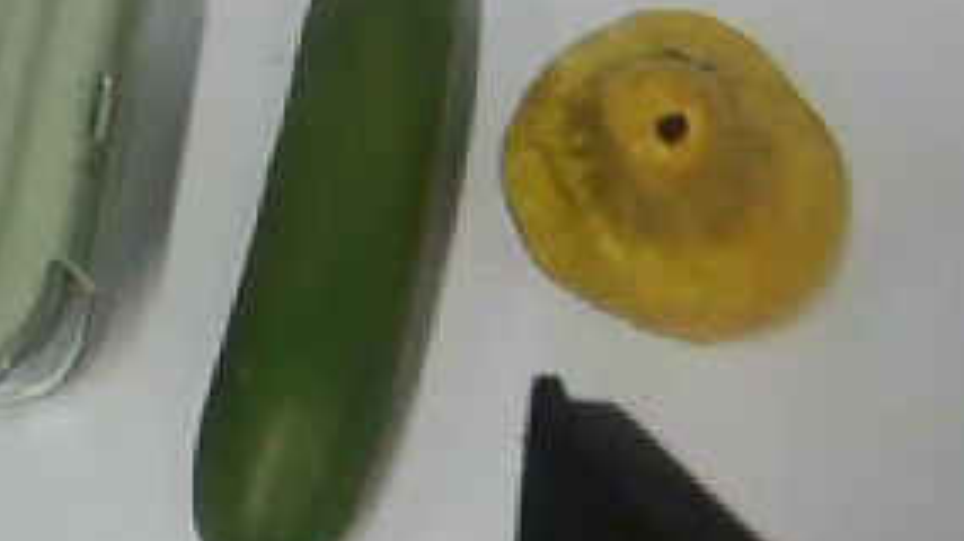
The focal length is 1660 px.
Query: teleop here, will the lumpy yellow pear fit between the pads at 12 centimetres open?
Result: yes
